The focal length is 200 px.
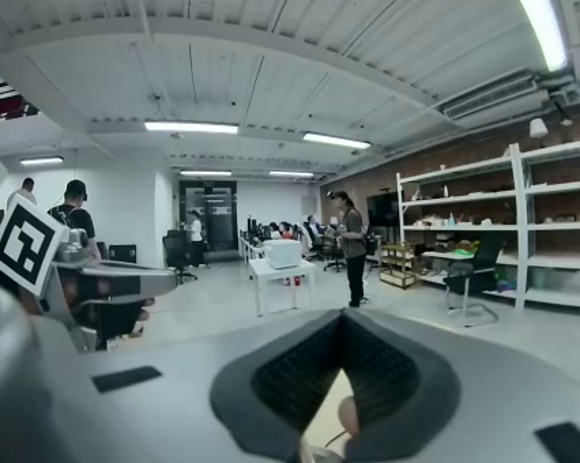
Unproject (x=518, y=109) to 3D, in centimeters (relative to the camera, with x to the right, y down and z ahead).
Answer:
(279.5, -150.7, 128.2)

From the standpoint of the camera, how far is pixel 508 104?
4.108ft

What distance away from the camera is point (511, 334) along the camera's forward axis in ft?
3.71

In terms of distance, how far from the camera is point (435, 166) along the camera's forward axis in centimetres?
294.0

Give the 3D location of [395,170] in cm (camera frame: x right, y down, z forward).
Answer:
(223.8, -129.4, 387.4)

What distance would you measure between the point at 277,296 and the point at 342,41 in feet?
11.39

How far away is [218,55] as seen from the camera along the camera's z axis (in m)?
1.61

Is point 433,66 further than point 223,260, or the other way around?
point 223,260

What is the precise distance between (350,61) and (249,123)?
200.8cm

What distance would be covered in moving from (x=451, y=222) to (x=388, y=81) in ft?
6.89

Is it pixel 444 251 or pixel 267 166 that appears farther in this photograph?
pixel 267 166

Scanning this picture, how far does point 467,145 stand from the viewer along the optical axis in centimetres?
227.5

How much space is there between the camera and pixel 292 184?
19.114 feet

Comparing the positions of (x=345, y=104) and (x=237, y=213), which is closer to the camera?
(x=345, y=104)

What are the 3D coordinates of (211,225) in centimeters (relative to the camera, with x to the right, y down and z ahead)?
(-212.5, -13.9, 563.9)

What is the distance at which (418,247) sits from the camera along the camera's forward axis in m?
2.97

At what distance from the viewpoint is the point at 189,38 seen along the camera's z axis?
46.94 inches

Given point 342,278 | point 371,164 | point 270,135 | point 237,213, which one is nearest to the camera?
point 270,135

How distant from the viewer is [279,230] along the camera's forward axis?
4.51 metres

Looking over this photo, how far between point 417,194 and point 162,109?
427.8 centimetres

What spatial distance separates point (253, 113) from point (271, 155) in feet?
6.50

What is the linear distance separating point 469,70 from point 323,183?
15.184 ft

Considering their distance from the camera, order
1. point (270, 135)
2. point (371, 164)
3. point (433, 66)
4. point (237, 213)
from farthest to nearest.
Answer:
1. point (237, 213)
2. point (371, 164)
3. point (270, 135)
4. point (433, 66)
